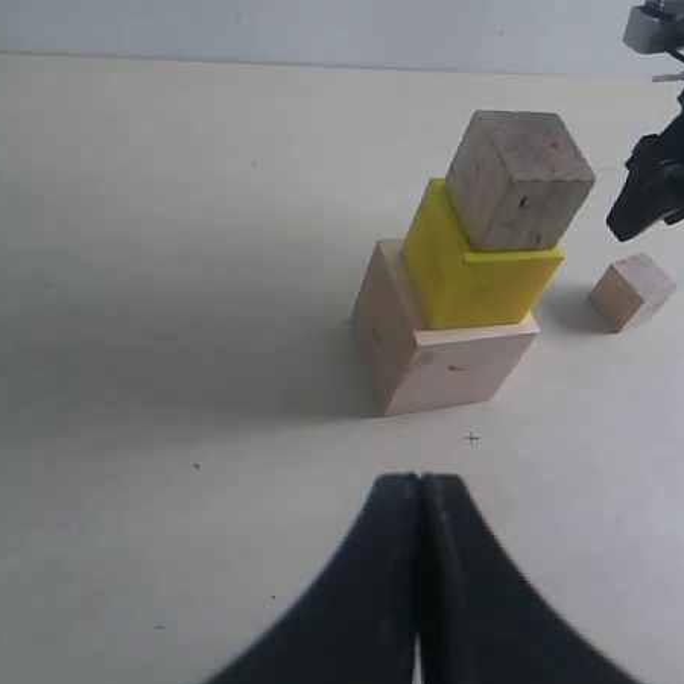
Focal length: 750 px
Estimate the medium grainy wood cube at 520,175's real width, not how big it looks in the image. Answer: 76 mm.
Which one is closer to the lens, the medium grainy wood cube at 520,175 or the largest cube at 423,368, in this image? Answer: The medium grainy wood cube.
